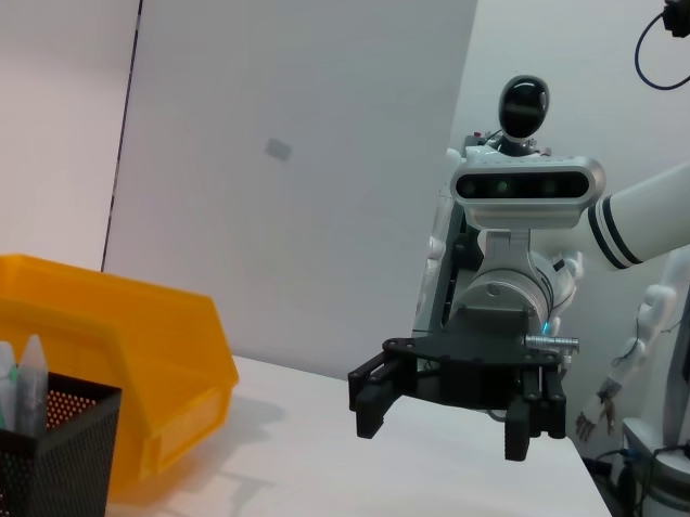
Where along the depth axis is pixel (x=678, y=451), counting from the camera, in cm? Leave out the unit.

241.4

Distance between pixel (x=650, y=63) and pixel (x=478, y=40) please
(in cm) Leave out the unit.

69.5

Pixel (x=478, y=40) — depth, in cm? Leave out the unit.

275.6

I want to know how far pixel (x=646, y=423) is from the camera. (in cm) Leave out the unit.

266.8

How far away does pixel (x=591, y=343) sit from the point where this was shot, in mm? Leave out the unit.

2795

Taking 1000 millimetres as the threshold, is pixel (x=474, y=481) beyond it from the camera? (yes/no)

no

